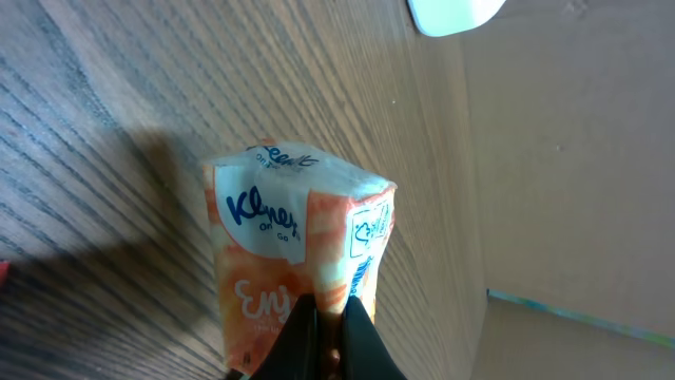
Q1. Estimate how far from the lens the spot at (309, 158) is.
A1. roughly 10.0 cm

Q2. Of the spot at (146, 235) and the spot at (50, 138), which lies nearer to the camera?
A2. the spot at (50, 138)

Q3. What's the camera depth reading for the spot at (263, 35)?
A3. roughly 15.5 cm

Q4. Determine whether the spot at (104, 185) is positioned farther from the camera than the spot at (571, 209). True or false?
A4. false

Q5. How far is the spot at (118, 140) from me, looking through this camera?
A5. roughly 11.0 cm

